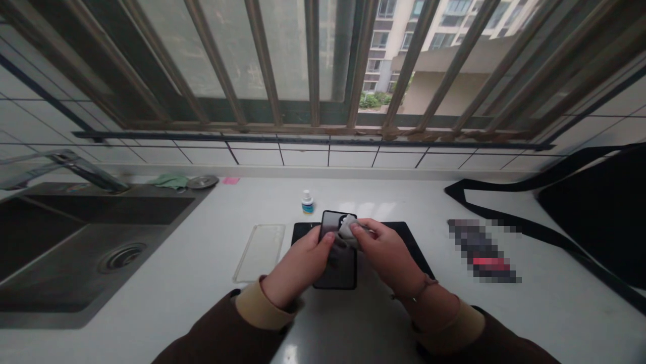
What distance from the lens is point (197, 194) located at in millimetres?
488

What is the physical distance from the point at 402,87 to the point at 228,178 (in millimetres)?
603

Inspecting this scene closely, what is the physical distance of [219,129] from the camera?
44.6cm

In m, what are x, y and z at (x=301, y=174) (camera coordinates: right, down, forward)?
(-0.089, -0.038, 0.548)

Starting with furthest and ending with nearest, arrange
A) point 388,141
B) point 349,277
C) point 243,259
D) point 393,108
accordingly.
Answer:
1. point 388,141
2. point 393,108
3. point 243,259
4. point 349,277

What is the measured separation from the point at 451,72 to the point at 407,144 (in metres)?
0.21

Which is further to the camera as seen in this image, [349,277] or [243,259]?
[243,259]

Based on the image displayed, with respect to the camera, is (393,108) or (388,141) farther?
(388,141)

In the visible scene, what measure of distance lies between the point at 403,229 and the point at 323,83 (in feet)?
1.96

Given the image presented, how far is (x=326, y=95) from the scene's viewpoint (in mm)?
514

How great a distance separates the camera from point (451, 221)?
424mm

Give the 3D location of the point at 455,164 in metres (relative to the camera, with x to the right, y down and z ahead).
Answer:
(0.449, -0.083, 0.567)

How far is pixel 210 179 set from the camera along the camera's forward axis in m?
0.53

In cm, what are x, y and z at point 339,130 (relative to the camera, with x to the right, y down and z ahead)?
(3.2, -19.1, 44.7)

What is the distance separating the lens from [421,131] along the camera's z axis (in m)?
0.45

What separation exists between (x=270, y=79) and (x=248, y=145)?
0.23 m

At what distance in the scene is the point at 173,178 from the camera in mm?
506

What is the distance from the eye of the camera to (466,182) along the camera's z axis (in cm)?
54.1

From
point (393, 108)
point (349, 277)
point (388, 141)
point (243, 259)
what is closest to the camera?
point (349, 277)

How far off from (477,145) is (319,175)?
48.9 centimetres

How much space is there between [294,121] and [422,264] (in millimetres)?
616

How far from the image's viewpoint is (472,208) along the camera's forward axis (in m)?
0.47
